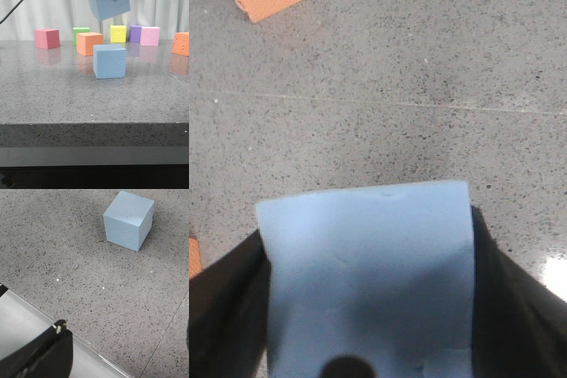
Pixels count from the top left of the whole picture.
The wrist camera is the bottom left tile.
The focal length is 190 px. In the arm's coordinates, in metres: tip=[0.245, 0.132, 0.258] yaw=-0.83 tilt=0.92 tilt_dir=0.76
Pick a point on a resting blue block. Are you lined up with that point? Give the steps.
Resting blue block: at (128, 220)
Going straight down, the gripper lands at: (131, 368)
Offset right in the image ~ 0.003 m
Offset up in the image ~ 0.186 m
Image right, in the arm's axes = (cos(yaw), sin(yaw)) = (cos(-0.83), sin(-0.83)) = (0.675, -0.738)
Image up, in the arm's axes = (-sin(yaw), cos(yaw)) = (0.738, 0.675)
Move = offset right * image right + offset up * image up = 0.003 * (0.675, -0.738) + 0.186 * (0.738, 0.675) = (0.139, 0.123) m
New position = tip + move = (0.245, 0.132) + (0.139, 0.123) = (0.384, 0.255) m
Length of the move = sqrt(0.139**2 + 0.123**2) = 0.186 m
Lined up (within 0.02 m)? 0.186 >= 0.02, so no
